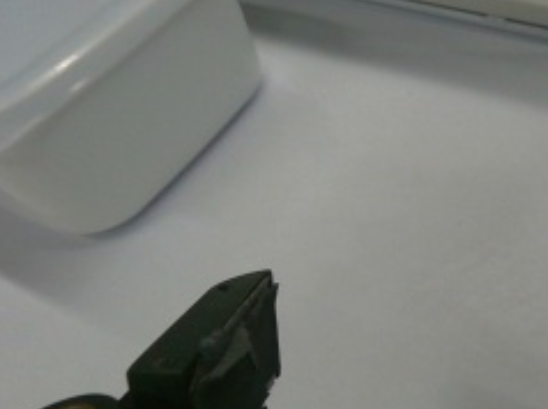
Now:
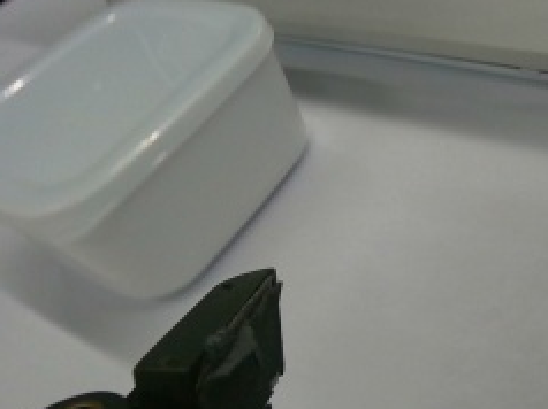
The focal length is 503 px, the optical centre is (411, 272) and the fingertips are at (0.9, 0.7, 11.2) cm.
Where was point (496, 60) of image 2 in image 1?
[461, 6]
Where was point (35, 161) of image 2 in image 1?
out of view
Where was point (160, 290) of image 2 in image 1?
[91, 228]
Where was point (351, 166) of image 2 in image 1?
[309, 108]
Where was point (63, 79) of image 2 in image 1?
out of view
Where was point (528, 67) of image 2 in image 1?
[494, 15]
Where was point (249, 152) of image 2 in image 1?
[197, 82]
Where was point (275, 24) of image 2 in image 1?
out of view
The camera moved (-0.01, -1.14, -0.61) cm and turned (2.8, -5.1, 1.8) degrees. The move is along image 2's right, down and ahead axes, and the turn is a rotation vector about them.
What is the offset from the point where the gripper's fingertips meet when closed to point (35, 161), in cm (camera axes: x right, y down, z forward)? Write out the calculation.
Match in image 1: out of view, so can't triangulate
Depth ≈ 17.9 cm
Right of the camera = (x - centre x) · depth / focal length = (35 - 411) · 17.9 / 503 = -13.4 cm
Down from the camera = (y - centre y) · depth / focal length = (161 - 272) · 17.9 / 503 = -4.0 cm
Offset = (right, down, depth) - fingertips = (-13.4, -4.0, 17.9) - (0.9, 0.7, 11.2) = (-14.3, -4.7, 6.7) cm
Is that point where the fingertips would close? no
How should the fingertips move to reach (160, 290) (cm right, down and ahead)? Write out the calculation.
Match in image 1: (91, 228)
Lens distortion: small
Without the rotation = (91, 228) rotated by (-2.8, 5.1, -1.8) degrees = (151, 263)
Parallax in y = 263 - 290 = -27 px
Pixels from centre = 263 - 272 = -9 px
Depth = (focal length · move down - pixels from centre · move ahead) / parallax = (503 · (-1.14) - (-9) · (-0.61)) / (-27) = (-573.42 - 5.49) / (-27) = -578.91 / (-27) = 21.4 cm
Right of the camera = (x - centre x) · depth / focal length = (160 - 411) · 21.4 / 503 = -10.7 cm
Down from the camera = (y - centre y) · depth / focal length = (290 - 272) · 21.4 / 503 = 0.8 cm
Offset = (right, down, depth) - fingertips = (-10.7, 0.8, 21.4) - (0.9, 0.7, 11.2) = (-11.6, 0.1, 10.2) cm
Is that point where the fingertips would close? no
